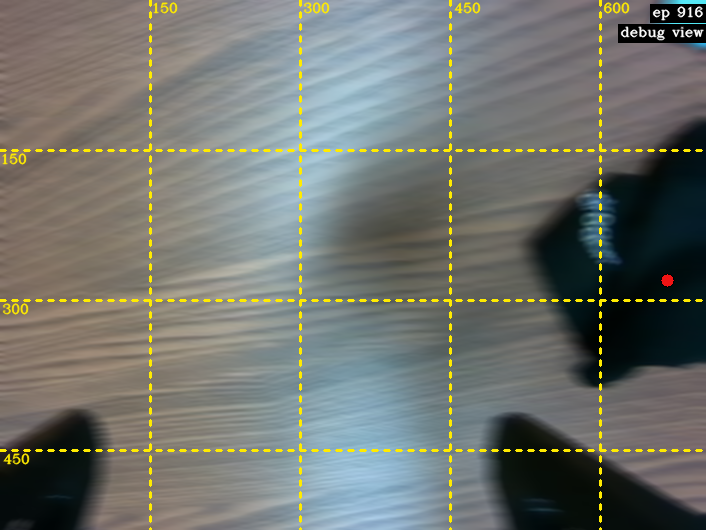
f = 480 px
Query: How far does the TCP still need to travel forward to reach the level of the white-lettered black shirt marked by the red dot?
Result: 0.129m.
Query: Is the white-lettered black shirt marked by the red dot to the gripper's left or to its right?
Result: Right.
